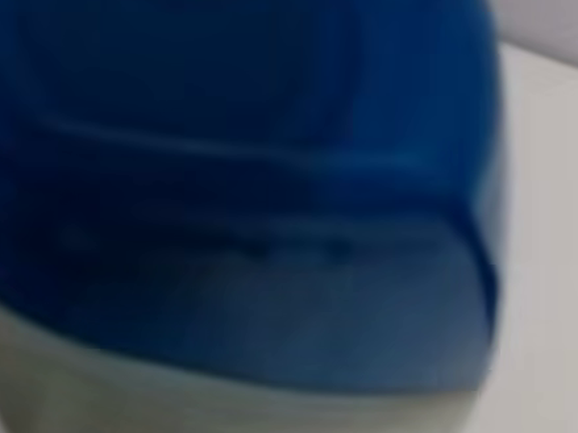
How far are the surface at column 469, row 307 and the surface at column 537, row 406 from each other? 3.6 centimetres.
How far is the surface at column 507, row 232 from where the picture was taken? 29.1 centimetres.
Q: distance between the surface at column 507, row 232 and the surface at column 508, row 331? 4.3 centimetres.
